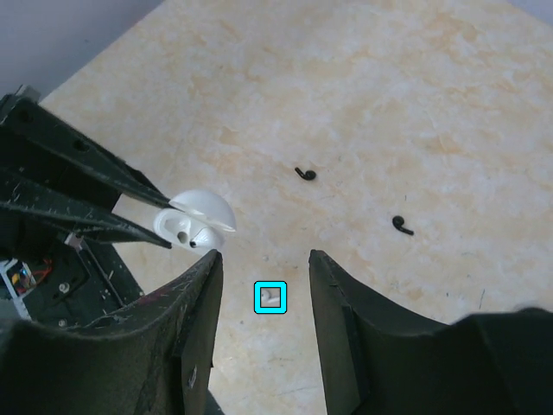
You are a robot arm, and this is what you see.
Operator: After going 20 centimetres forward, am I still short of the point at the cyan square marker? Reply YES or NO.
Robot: NO
